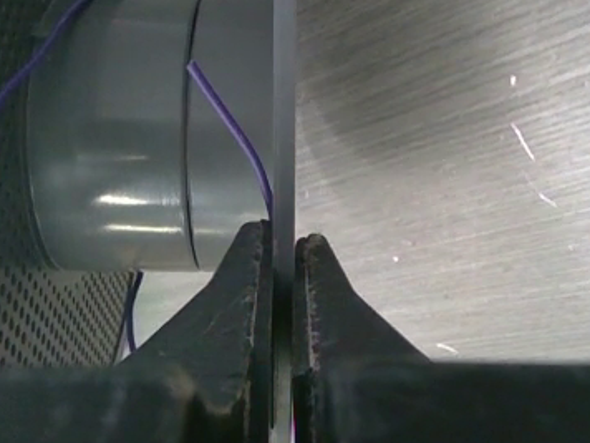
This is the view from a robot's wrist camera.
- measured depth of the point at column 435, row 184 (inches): 12.1
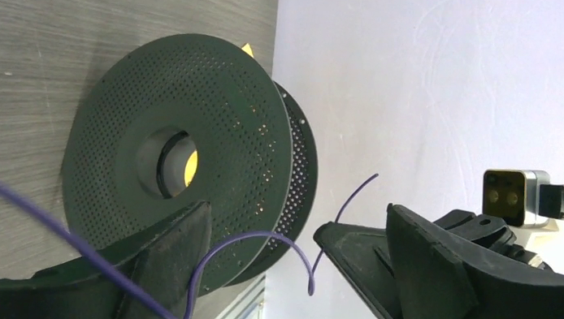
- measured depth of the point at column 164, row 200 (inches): 10.1
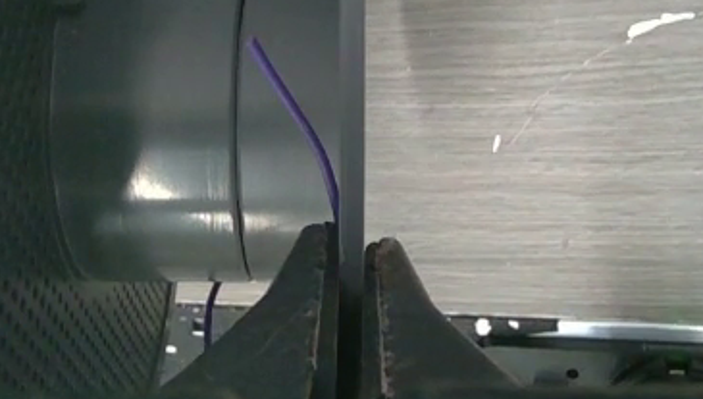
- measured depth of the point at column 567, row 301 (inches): 16.5
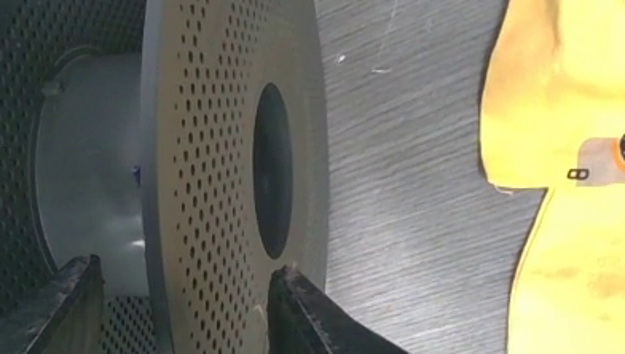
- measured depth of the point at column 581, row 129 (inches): 11.4
